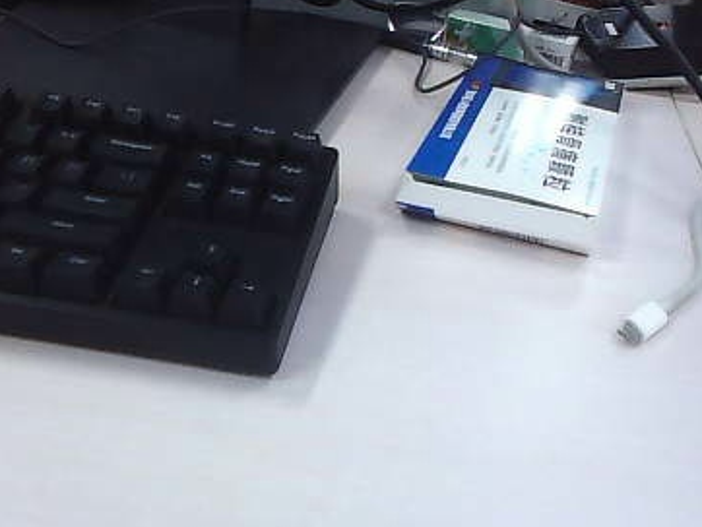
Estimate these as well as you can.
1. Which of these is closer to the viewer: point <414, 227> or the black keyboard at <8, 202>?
the black keyboard at <8, 202>
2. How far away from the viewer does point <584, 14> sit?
63 centimetres
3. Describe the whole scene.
A pale desktop holds a black keyboard on the left and a blue-and-white box or book toward the upper right. A white cable with a connector at its end lies at the right edge. Dark equipment, cables and assorted clutter fill the back of the desk.
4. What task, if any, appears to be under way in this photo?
No clear task is under way; the photo just shows items resting on a desk.
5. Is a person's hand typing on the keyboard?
No, there is no hand on the keyboard.
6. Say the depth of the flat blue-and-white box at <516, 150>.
46 centimetres
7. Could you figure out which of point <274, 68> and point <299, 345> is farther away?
point <274, 68>
